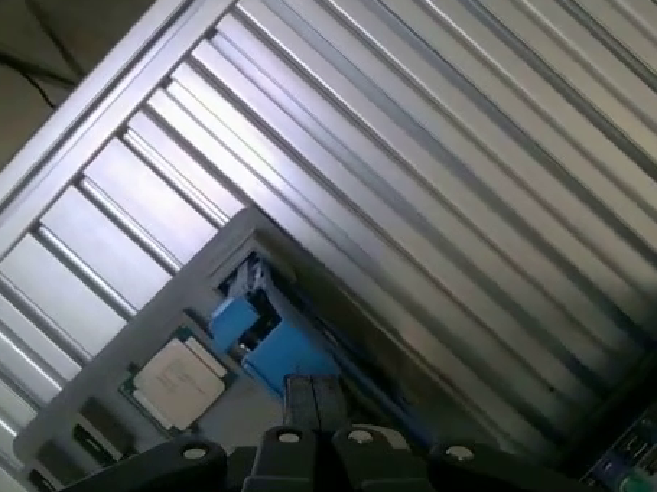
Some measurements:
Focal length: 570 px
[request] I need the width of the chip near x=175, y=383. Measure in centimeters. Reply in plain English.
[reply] The real-world width of the chip near x=175, y=383 is close to 4.9 cm.
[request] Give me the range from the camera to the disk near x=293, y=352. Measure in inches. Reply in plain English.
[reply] From the lens, the disk near x=293, y=352 is about 7.1 in away.
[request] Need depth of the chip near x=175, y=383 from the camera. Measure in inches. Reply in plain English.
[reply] Measured from the camera, the chip near x=175, y=383 is 12.5 in away.
